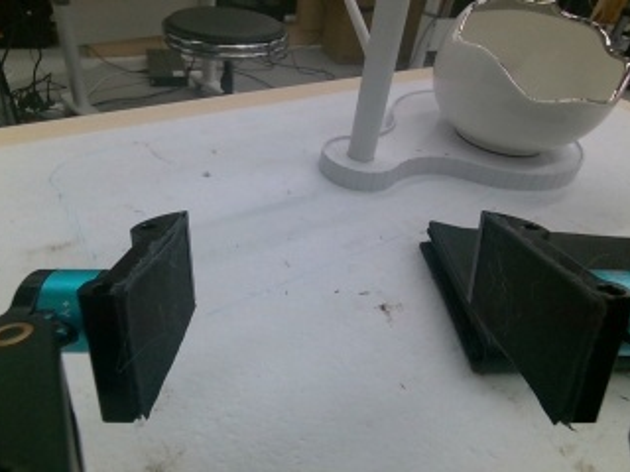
The z-distance from the camera to the point at (375, 339) is twenty-one centimetres.
In the depth comparison of the point at (227, 433) and the point at (115, 246), the closer one is the point at (227, 433).
The point at (18, 83) sits one hundred seventy-two centimetres from the camera.
Given the point at (382, 44) and the point at (396, 81), the farther one from the lens is the point at (396, 81).
The Euclidean distance from the point at (382, 44) to the point at (18, 83) measures two hundred one centimetres.
Going straight from the point at (449, 408) to the point at (396, 81) covers forty-two centimetres.
